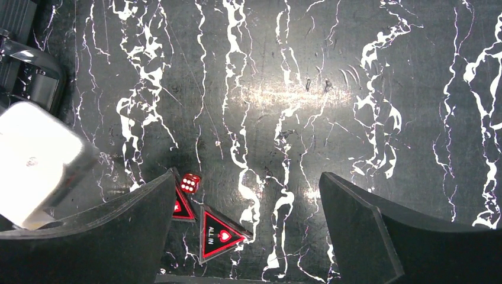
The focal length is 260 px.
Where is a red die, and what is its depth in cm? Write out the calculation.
Location: (190, 181)
Edge pixels: (187, 192), (193, 174)
Size in the image = √((193 - 187)² + (192 - 174)²) = 19 px
Physical size ≈ 2.1 cm
Depth = focal length × physical size / size in the image = 260 × 2.1 / 19 = 28.7 cm
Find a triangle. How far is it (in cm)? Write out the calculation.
Location: (224, 234)
Edge pixels: (201, 234), (251, 235)
Size in the image = √((251 - 201)² + (235 - 234)²) = 50 px
Physical size ≈ 5.9 cm
Depth = focal length × physical size / size in the image = 260 × 5.9 / 50 = 30.7 cm
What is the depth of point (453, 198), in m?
0.278
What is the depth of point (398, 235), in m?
0.071
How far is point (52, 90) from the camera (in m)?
0.297
